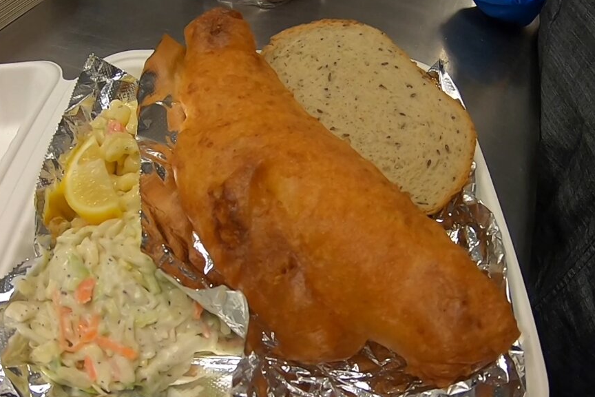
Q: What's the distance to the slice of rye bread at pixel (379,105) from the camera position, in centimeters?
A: Seen from the camera, the slice of rye bread at pixel (379,105) lies at a depth of 38.6 centimetres.
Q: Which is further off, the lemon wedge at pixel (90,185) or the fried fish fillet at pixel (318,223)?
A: Between the lemon wedge at pixel (90,185) and the fried fish fillet at pixel (318,223), the greater distance from the camera belongs to the lemon wedge.
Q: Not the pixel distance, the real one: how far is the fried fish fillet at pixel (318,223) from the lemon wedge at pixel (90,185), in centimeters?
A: distance from the fried fish fillet at pixel (318,223) to the lemon wedge at pixel (90,185) is roughly 14.1 centimetres
